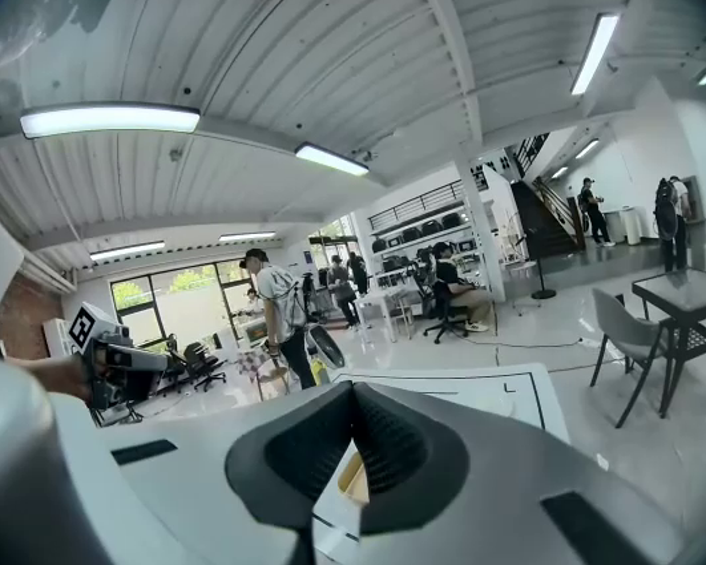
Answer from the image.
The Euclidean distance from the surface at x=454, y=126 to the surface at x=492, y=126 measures 87 cm.
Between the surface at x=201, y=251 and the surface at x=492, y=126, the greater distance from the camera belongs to the surface at x=201, y=251.
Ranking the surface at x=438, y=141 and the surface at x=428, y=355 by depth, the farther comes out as the surface at x=438, y=141.
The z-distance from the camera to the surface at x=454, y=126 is 252 cm.
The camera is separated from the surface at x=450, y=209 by 326 cm.
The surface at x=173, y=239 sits 324 cm from the camera.
